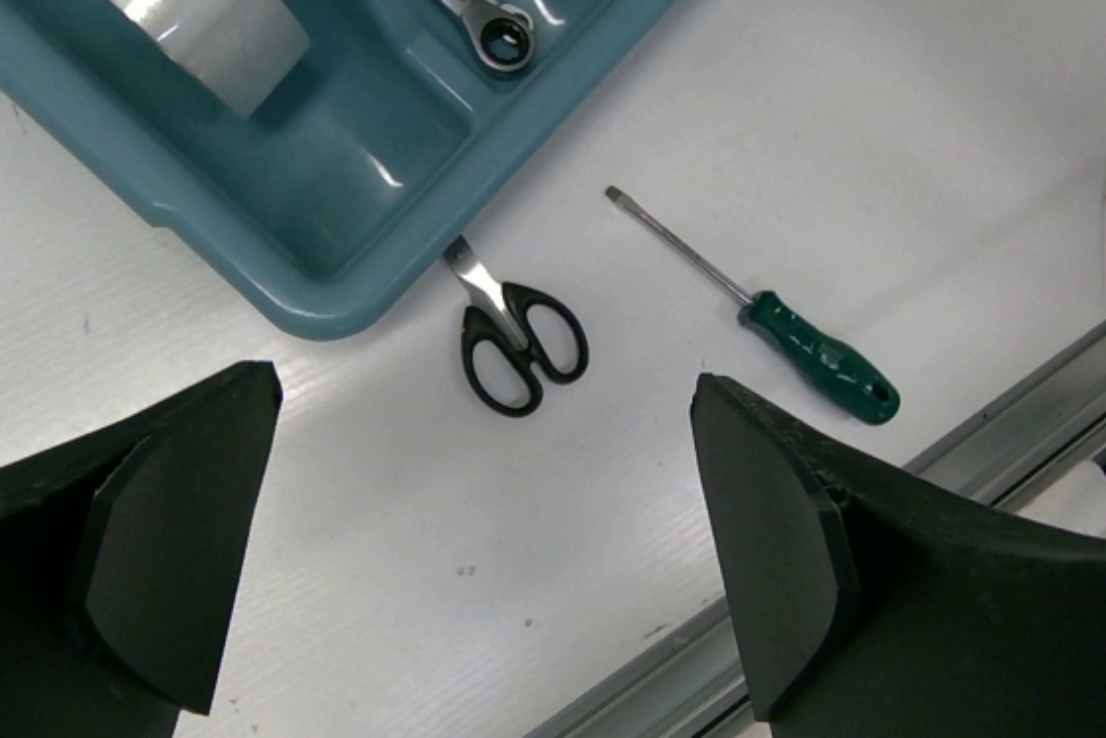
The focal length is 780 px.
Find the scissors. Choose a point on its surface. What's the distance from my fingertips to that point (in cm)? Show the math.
Where the fingertips would meet: at (478, 384), depth: about 14.9 cm
Scissors: at (499, 309), depth: about 39.5 cm
Ahead = object depth - fingertip depth = 39.5 - 14.9 = 24.6 cm
Right of the fingertips: about 0.0 cm
Down from the fingertips: about -1.1 cm
Straight-line distance = sqrt(ahead^2 + right^2 + down^2) = sqrt(24.6^2 + 0.0^2 + (-1.1)^2) = 24.6 cm
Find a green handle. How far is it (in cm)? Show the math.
Position in the image: (841, 374)
Edges: (754, 301), (892, 416)
Span in the image = sqrt((892 - 754)^2 + (416 - 301)^2) = 180 px
Real span: about 9.6 cm
Distance from the camera = focal length * real span / span in the image = 780 * 9.6 / 180 = 41.6 cm
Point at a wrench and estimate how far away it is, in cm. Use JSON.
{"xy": [499, 32], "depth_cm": 40.5}
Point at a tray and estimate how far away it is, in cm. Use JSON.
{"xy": [323, 200], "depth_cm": 38.1}
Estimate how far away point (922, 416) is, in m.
0.449
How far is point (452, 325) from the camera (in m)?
0.393
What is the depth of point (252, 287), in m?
0.287
